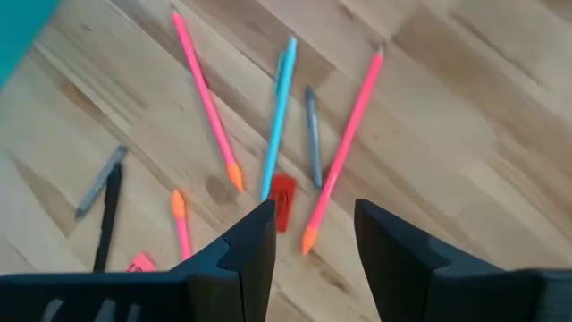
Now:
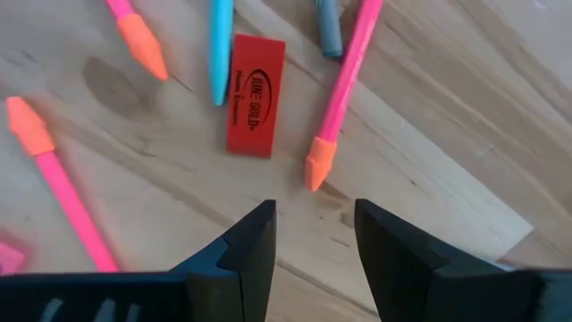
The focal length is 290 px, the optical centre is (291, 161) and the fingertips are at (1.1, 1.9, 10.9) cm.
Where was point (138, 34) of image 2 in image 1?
[233, 168]
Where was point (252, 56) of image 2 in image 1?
[281, 184]
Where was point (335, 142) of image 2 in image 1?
[318, 227]
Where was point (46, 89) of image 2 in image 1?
[188, 187]
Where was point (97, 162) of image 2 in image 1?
[201, 224]
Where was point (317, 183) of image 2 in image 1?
[307, 248]
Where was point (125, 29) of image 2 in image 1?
[228, 165]
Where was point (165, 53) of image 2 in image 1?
[243, 178]
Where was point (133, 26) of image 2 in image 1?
[232, 165]
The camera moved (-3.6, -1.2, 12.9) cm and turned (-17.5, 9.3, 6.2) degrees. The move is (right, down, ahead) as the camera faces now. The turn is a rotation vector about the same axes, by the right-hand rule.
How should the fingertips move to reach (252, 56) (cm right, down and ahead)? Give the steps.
Same point in image 1: (281, 184)
Lens distortion: small
Corrected for the turn = (281, 184) rotated by (17.5, -9.3, -6.2) degrees = (230, 97)
Parallax in y = 97 - 56 = 41 px
Pixels from centre = 97 - 161 = -64 px
Depth = (focal length * move down - pixels from centre * move ahead) / parallax = (290 * (-1.2) - (-64) * 12.9) / 41 = (-348 - (-825.6)) / 41 = 477.6 / 41 = 11.6 cm
Right of the camera = (x - centre x) * depth / focal length = (252 - 291) * 11.6 / 290 = -1.6 cm
Down from the camera = (y - centre y) * depth / focal length = (56 - 161) * 11.6 / 290 = -4.2 cm
From the fingertips = (right, down, depth) - fingertips = (-1.6, -4.2, 11.6) - (1.1, 1.9, 10.9) = (-2.7, -6.1, 0.7) cm
Would the fingertips close on that exact spot? no
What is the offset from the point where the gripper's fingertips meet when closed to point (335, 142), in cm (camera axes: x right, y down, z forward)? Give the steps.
Same point in image 1: (318, 227)
Lens distortion: small
Corrected for the turn = (318, 227) rotated by (17.5, -9.3, -6.2) degrees = (273, 137)
Parallax in x = 273 - 335 = -62 px
Pixels from centre = 273 - 291 = -18 px
Depth = (focal length * move right - pixels from centre * move ahead) / parallax = (290 * (-3.6) - (-18) * 12.9) / (-62) = (-1044 - (-232.2)) / (-62) = -811.8 / (-62) = 13.1 cm
Right of the camera = (x - centre x) * depth / focal length = (335 - 291) * 13.1 / 290 = 2.0 cm
Down from the camera = (y - centre y) * depth / focal length = (142 - 161) * 13.1 / 290 = -0.9 cm
From the fingertips = (right, down, depth) - fingertips = (2.0, -0.9, 13.1) - (1.1, 1.9, 10.9) = (0.9, -2.8, 2.2) cm
Would the fingertips close on that exact spot? no
